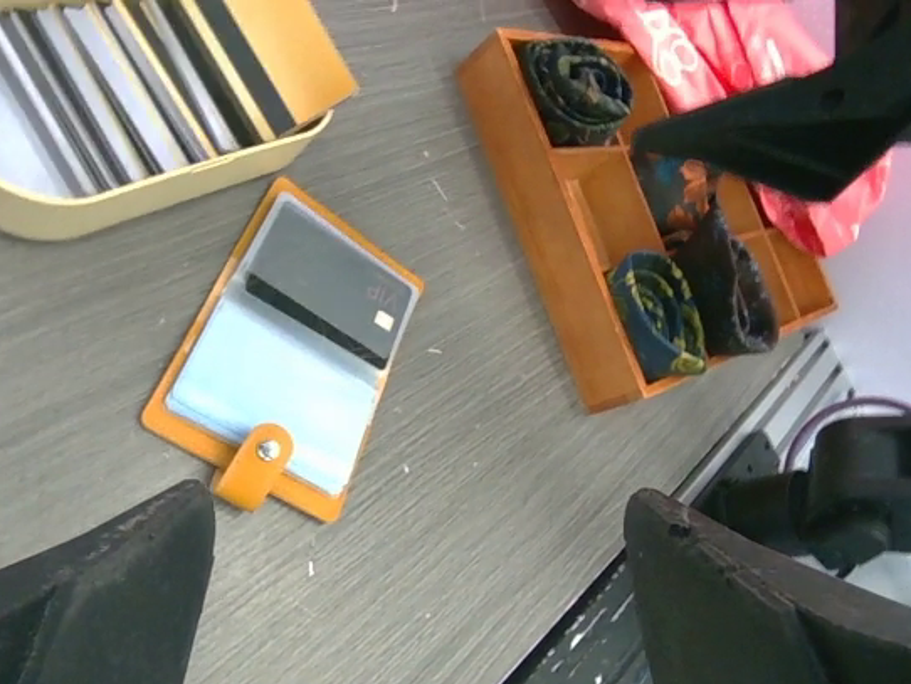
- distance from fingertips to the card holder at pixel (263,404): 0.210 metres
